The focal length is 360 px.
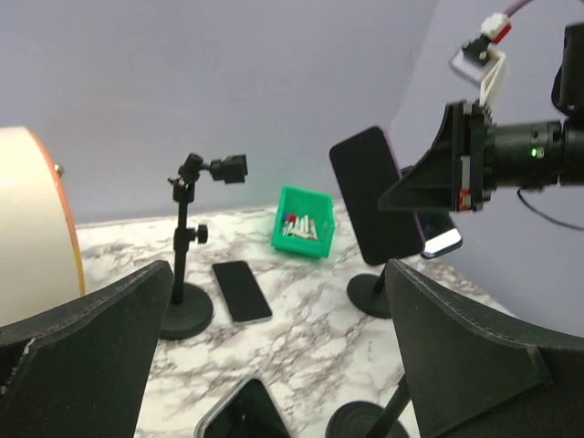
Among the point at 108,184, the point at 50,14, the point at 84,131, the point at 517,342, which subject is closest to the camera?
the point at 517,342

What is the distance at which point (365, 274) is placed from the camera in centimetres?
73.4

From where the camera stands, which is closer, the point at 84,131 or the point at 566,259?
the point at 84,131

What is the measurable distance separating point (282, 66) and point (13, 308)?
60.3cm

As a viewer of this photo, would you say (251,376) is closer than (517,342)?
No

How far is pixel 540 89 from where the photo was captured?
2.290 ft

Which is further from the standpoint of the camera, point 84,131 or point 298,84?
point 298,84

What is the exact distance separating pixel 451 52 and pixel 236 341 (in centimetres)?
79.8

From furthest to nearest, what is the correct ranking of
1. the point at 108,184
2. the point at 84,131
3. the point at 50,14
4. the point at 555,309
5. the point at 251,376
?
the point at 555,309 > the point at 108,184 > the point at 84,131 > the point at 50,14 > the point at 251,376

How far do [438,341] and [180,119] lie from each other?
672mm

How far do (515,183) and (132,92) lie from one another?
1.921ft

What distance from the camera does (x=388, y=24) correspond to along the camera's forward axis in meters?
0.80

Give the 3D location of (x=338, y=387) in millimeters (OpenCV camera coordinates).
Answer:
(62, 235, 510)

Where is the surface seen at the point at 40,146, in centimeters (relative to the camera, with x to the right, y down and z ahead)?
(-27.6, -8.4, 38.4)

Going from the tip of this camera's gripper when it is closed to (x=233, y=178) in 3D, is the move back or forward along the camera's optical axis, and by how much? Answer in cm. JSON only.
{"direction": "forward", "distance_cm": 26.9}

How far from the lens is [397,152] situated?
1.00m

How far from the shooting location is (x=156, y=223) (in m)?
0.74

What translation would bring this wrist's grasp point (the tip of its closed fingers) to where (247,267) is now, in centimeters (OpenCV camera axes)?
(-8.2, 6.4, 52.2)

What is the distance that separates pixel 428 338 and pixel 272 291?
558 mm

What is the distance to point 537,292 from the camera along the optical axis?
746 mm

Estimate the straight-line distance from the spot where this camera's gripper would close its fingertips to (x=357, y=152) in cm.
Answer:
27.7

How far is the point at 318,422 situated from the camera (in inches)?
18.09

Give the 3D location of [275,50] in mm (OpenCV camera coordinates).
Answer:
(-39, -338, 695)

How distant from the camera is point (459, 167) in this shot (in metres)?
0.32

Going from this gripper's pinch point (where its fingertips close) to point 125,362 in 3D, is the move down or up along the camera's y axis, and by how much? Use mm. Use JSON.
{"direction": "down", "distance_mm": 24}

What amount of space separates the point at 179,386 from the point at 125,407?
0.39m

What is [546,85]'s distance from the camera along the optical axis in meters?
0.69
